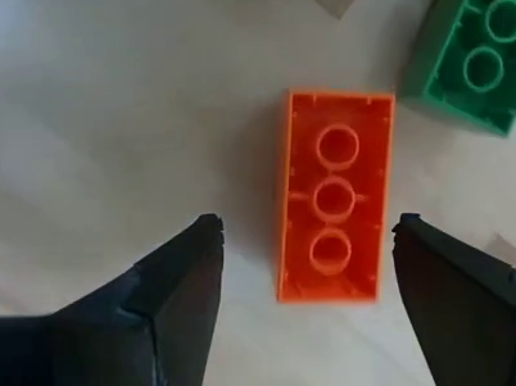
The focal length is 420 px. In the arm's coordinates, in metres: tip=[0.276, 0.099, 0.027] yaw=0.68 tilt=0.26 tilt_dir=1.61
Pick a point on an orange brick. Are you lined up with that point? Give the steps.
Orange brick: at (335, 195)
Where the gripper would land: (298, 215)
Offset right in the picture ~ 0.012 m
Offset up in the picture ~ 0.006 m
Picture right, in the arm's axes = (cos(yaw), sin(yaw)) = (cos(0.68), sin(0.68)) = (0.778, 0.629)
Picture up, in the arm's axes = (-sin(yaw), cos(yaw)) = (-0.629, 0.778)
Move = offset right * picture right + offset up * picture up = 0.012 * (0.778, 0.629) + 0.006 * (-0.629, 0.778) = (0.006, 0.012) m
Target = tip + move = (0.276, 0.099) + (0.006, 0.012) = (0.282, 0.111) m
Distance to move = sqrt(0.006**2 + 0.012**2) = 0.013 m
Lined up (within 0.02 m)? 0.013 < 0.02, so yes
